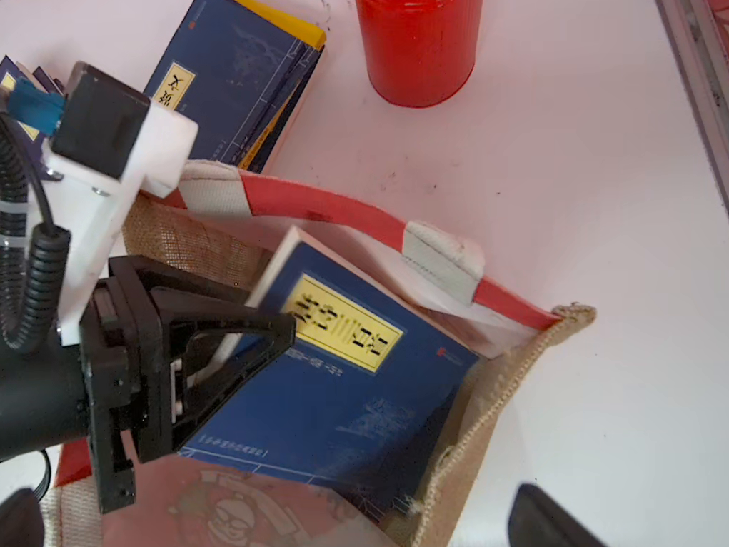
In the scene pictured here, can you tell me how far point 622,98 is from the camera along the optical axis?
1.558 feet

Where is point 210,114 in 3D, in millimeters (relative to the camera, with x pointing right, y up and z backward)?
(-158, 152, -461)

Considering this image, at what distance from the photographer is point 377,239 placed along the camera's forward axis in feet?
0.864

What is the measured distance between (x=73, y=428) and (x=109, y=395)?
3.6cm

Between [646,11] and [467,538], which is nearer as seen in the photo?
[467,538]

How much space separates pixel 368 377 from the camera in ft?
1.036

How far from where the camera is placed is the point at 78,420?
185mm

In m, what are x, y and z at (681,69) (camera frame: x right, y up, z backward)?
(0.281, 0.175, -0.484)

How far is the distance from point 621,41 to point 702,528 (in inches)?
15.04

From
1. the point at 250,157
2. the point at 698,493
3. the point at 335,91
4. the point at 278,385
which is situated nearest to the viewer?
the point at 278,385

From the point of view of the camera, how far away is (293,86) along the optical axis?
1.558 feet

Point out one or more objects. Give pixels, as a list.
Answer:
- canvas bag (448, 482)

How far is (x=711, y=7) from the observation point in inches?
20.44

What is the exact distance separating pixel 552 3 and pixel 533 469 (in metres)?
0.407

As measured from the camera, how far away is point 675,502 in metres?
0.411

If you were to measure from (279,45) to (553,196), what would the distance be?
0.294m

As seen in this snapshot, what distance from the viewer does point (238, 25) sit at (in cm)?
47.3

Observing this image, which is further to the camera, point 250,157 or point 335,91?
point 335,91
